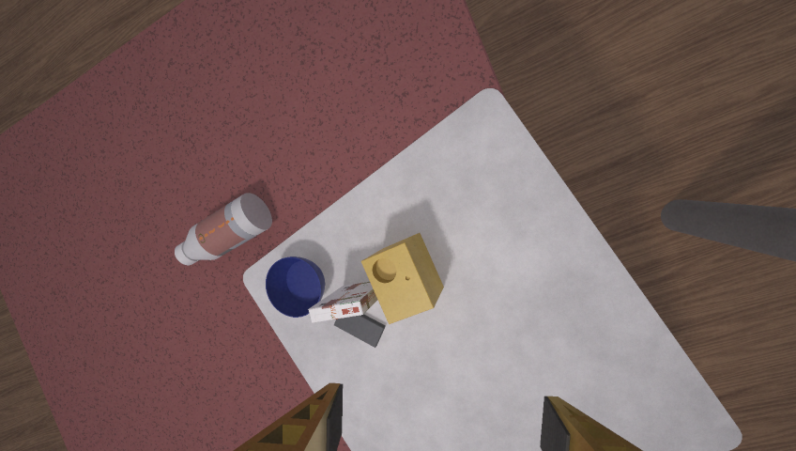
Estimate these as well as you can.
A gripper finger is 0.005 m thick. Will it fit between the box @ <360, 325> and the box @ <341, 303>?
Yes
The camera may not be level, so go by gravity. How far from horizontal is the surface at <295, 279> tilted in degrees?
0 degrees
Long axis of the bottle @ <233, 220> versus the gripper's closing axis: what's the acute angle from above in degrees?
30 degrees
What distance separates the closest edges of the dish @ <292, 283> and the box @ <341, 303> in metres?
0.015 m
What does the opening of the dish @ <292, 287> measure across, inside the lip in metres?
0.071 m
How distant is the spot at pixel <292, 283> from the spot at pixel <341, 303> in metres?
0.136 m
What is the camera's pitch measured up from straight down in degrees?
16 degrees
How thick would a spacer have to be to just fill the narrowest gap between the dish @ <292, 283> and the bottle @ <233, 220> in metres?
0.041 m
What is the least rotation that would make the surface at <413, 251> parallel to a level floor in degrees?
89 degrees
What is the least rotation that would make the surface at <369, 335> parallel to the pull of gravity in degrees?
90 degrees
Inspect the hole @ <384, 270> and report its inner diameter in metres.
0.024 m
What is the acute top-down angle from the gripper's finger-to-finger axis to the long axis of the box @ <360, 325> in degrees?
21 degrees
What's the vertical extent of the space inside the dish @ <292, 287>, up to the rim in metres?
0.030 m
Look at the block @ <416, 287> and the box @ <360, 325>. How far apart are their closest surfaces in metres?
0.041 m
